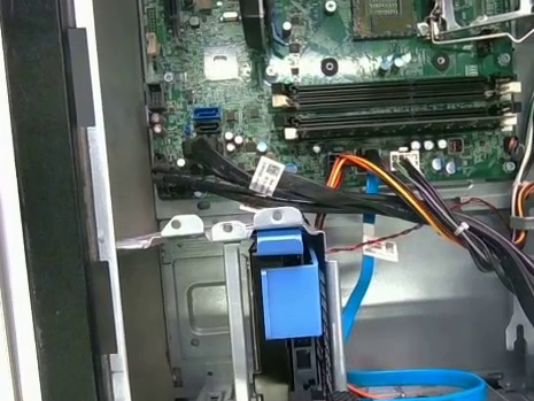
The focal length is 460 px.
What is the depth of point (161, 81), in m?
0.293
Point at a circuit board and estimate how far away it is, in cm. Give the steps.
Position in the image: (335, 8)
Endpoints: (146, 68), (512, 68)
Apparent size = 512 - 146 = 366 px
Physical size ≈ 24.3 cm
Distance = focal length * physical size / apparent size = 460 * 24.3 / 366 = 30.5 cm
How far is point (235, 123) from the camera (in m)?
0.298
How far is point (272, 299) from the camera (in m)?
0.165
